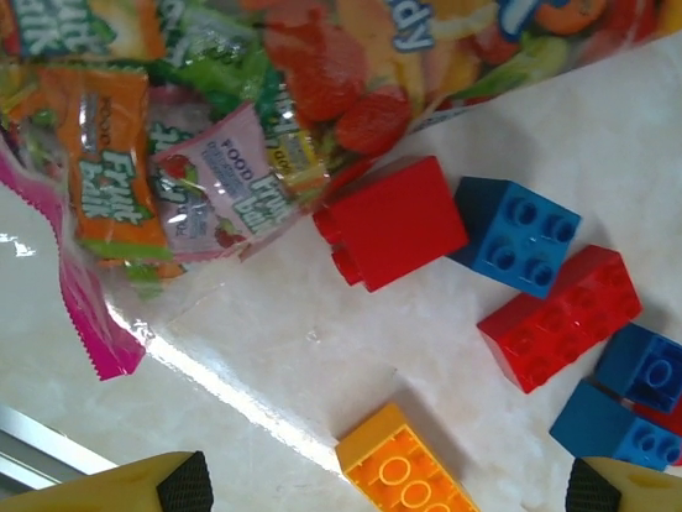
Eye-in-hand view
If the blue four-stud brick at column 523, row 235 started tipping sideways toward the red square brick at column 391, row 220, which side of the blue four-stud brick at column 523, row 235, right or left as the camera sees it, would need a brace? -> Left
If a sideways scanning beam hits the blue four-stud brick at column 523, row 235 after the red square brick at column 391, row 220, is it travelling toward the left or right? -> Right
